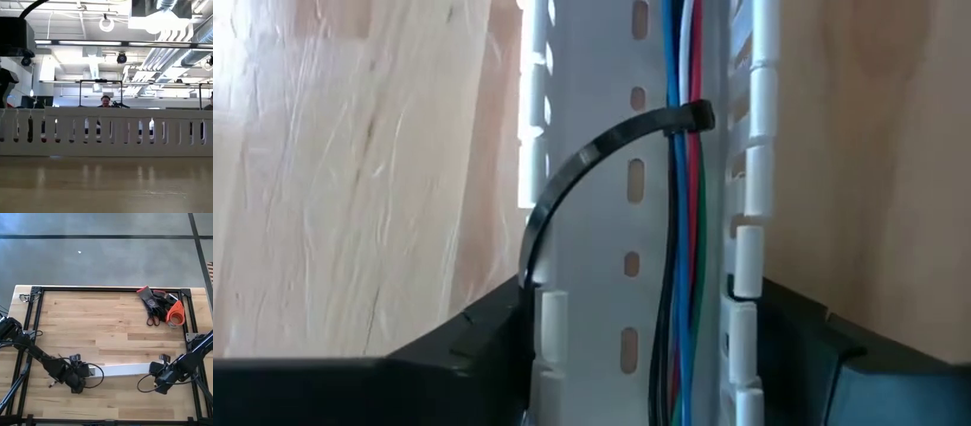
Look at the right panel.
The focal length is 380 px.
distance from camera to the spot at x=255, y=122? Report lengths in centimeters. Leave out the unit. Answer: 14.7
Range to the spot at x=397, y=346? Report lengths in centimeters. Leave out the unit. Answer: 13.2
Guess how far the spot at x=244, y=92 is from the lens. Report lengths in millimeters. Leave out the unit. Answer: 149
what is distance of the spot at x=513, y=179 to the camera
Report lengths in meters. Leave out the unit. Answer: 0.133
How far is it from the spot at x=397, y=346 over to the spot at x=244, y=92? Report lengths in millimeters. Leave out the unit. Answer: 117
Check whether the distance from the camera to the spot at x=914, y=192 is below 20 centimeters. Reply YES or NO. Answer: YES.
